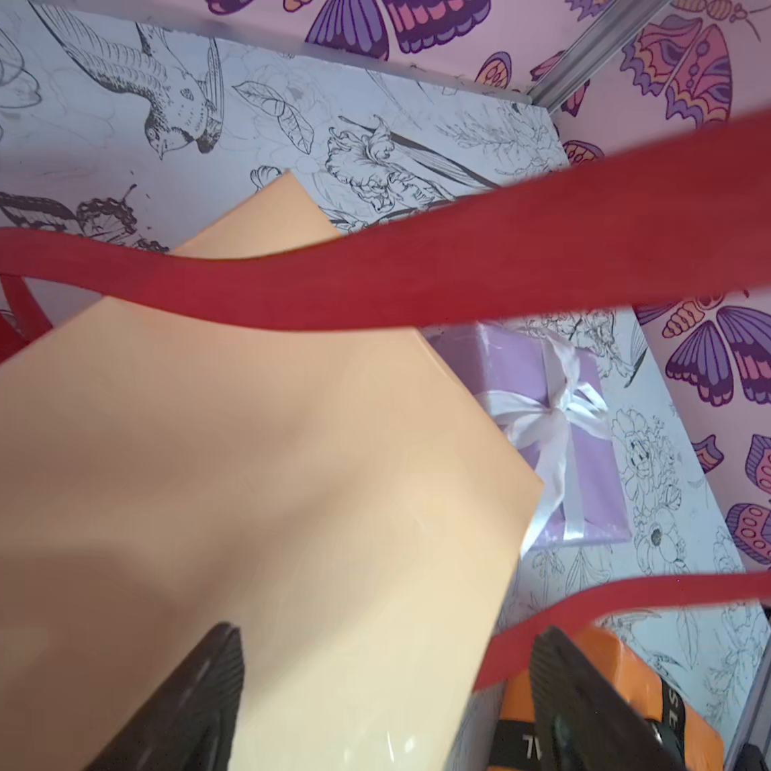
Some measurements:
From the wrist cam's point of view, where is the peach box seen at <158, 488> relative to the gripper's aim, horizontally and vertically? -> Needs 2 inches left and 1 inch up to point at the peach box seen at <158, 488>.
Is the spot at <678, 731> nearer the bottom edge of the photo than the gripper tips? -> Yes.
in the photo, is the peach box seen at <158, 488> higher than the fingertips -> Yes.
